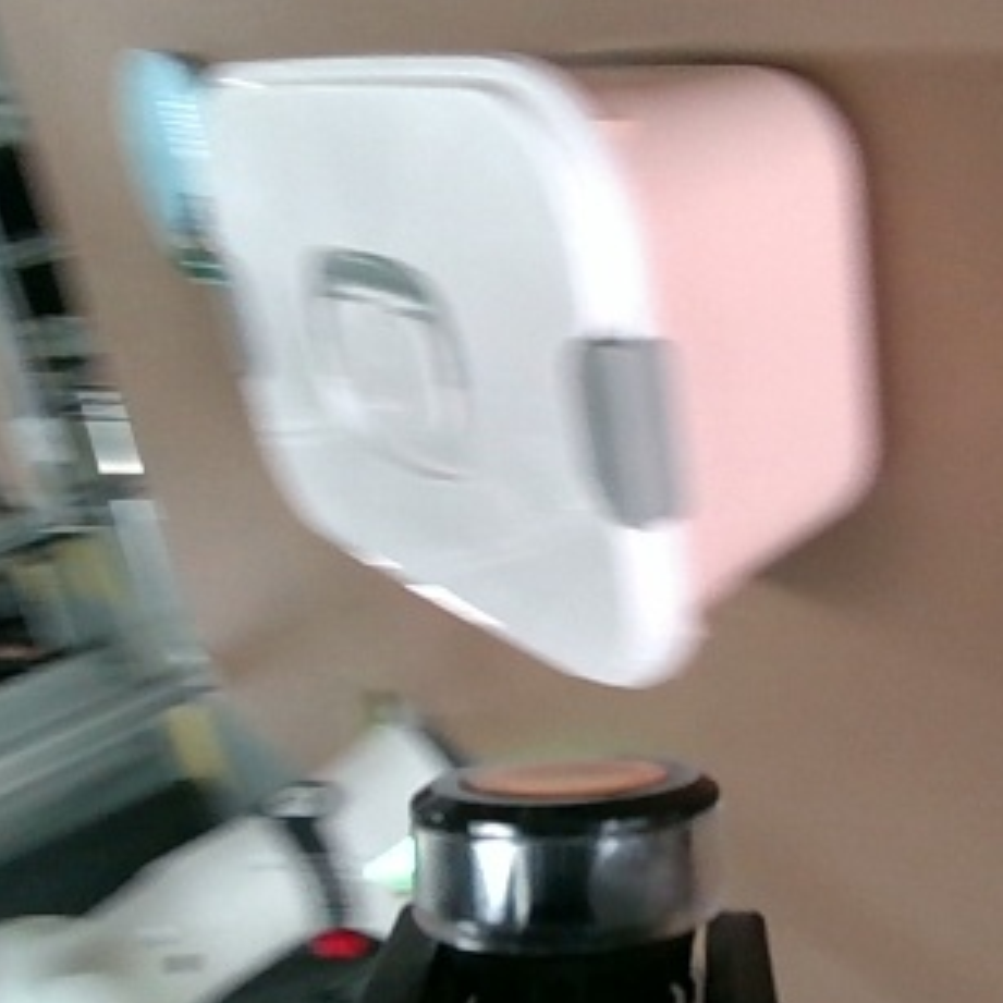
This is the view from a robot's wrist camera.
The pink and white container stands 0.153 m high.
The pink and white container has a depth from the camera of 0.433 m.
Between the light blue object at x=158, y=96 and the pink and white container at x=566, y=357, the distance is 0.749 m.
